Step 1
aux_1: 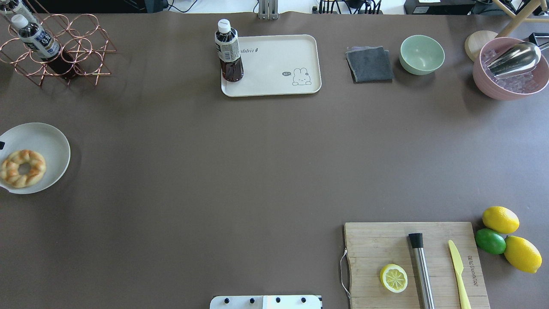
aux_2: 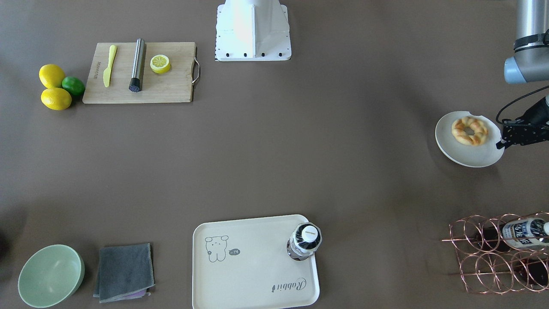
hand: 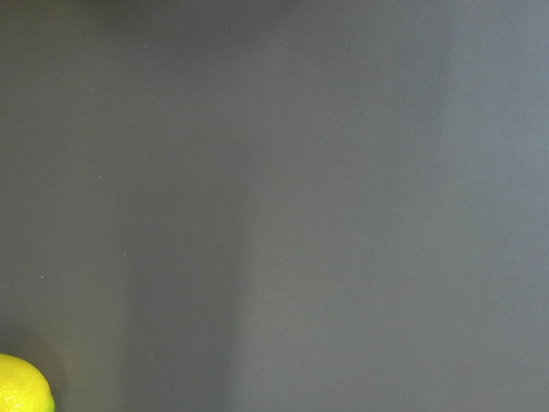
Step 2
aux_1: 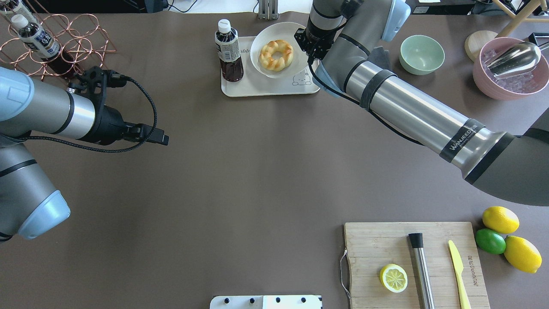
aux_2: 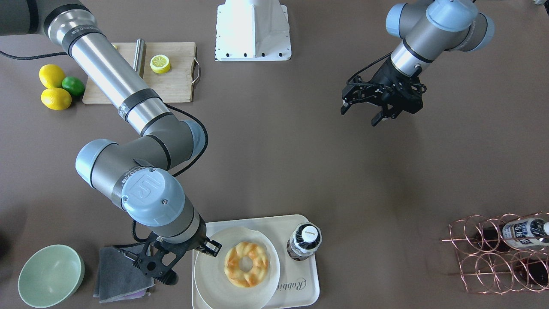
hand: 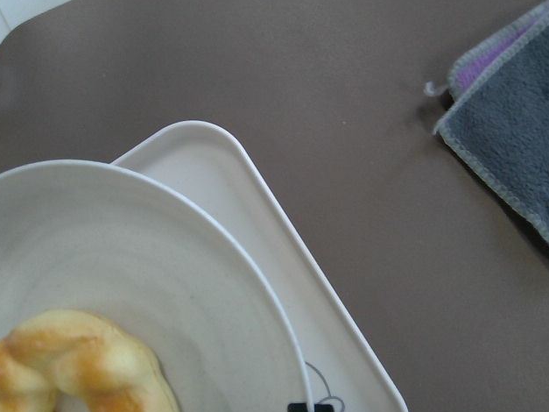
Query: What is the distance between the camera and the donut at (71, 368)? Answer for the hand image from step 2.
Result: Depth: 16.4 centimetres.
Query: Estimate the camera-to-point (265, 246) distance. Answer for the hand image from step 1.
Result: The depth is 31.4 centimetres.
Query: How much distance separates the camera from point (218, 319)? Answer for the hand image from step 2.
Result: Approximately 18.1 centimetres.
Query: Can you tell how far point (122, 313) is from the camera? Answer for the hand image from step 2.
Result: It's roughly 18.9 centimetres from the lens.
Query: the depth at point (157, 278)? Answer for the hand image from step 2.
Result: The camera is 18.5 centimetres from point (157, 278).
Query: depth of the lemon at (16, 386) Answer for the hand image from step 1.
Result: Maybe 29.0 centimetres.
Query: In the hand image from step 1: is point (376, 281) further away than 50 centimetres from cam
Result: No
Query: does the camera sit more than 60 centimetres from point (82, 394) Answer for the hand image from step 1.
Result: No
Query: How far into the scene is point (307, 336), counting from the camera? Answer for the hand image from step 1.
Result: The camera is 31.6 centimetres from point (307, 336).
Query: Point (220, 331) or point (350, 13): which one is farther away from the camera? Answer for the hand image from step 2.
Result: Probably point (350, 13).
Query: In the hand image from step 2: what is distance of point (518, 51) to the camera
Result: I'd estimate 22.3 centimetres.
